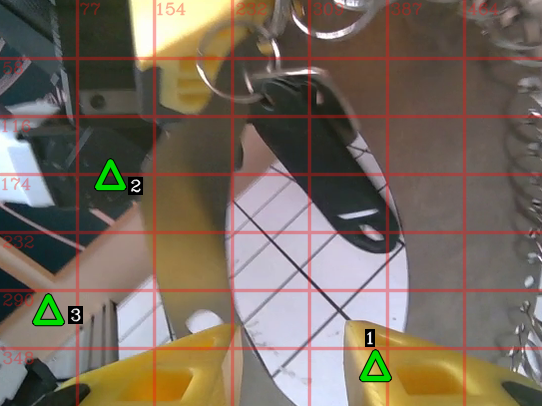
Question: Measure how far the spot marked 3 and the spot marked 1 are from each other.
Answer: 84.4 cm

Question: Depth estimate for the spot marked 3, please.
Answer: 76.4 cm

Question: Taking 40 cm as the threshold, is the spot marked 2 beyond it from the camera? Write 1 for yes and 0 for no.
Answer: 0

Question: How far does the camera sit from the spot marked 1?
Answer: 6.9 cm

